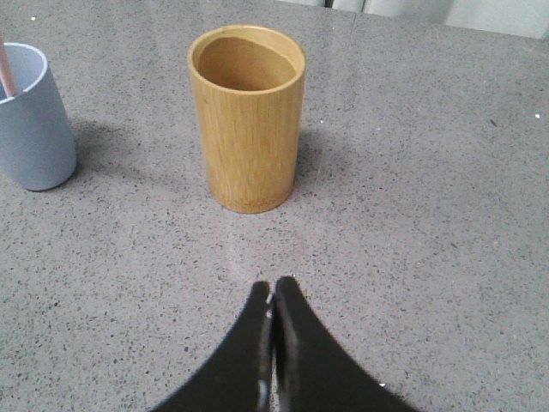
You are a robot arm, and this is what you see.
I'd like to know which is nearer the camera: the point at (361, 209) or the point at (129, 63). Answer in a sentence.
Pretty sure it's the point at (361, 209).
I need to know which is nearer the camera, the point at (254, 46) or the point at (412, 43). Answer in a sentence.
The point at (254, 46) is closest.
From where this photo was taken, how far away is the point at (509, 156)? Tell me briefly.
Maybe 42.1 cm.
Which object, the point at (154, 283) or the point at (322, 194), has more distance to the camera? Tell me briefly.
Farther: the point at (322, 194)
